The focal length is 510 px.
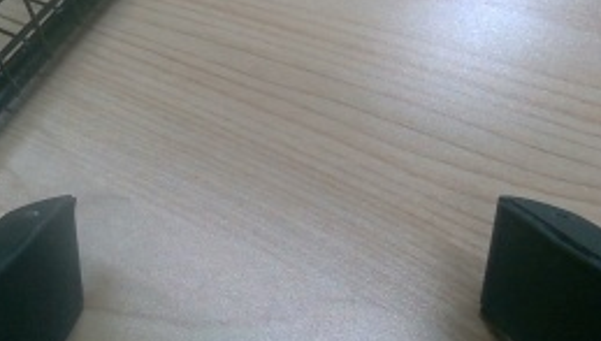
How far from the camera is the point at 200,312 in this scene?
0.320 feet

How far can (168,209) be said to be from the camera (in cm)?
10.8

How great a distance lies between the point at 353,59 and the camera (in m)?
0.136

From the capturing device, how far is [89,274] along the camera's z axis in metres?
0.099

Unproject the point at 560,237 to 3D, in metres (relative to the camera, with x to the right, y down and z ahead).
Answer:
(0.035, 0.009, 0.073)

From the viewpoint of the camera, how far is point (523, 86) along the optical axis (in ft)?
0.446

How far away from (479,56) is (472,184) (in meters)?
0.040

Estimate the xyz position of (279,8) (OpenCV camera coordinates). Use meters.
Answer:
(-0.006, -0.046, 0.144)

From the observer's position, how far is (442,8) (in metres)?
0.149

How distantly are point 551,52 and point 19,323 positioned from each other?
141 mm

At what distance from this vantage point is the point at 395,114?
12.8cm

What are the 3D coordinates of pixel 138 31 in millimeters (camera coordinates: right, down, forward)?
(-45, -38, 135)

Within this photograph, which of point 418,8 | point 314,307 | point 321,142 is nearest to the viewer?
point 314,307

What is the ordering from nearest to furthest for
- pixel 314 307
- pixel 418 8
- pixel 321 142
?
pixel 314 307 < pixel 321 142 < pixel 418 8

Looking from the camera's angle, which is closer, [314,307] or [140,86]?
[314,307]

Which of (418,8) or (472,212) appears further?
(418,8)

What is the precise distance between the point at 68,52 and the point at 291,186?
71mm

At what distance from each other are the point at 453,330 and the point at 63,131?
0.318 ft

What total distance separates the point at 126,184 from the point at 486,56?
0.322 feet

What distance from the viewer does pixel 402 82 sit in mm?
133

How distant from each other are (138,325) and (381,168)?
0.209 feet

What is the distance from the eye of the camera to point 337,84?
13.1 centimetres
